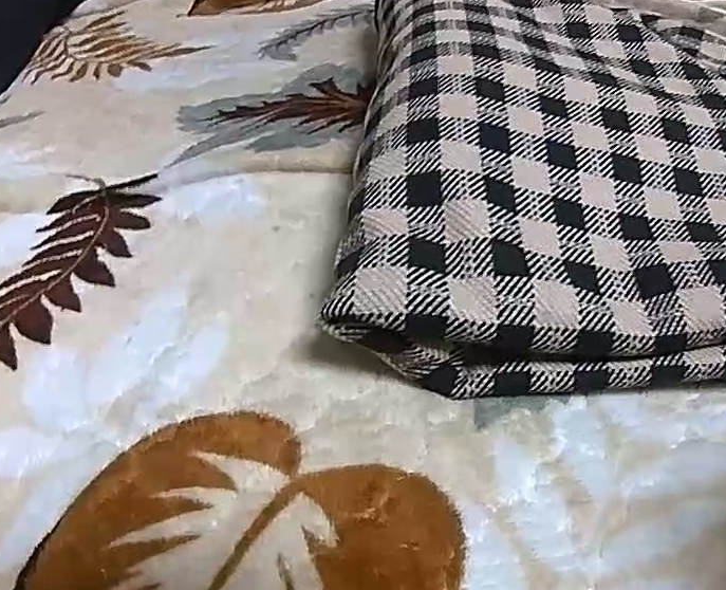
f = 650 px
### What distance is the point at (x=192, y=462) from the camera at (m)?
0.191 m

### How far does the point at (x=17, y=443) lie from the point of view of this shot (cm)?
20.0 cm

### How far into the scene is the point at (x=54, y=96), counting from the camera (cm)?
42.3 cm

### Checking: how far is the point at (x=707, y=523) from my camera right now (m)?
0.168 m

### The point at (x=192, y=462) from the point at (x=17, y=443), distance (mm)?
69 mm

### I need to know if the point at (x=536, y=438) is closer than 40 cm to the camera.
Yes

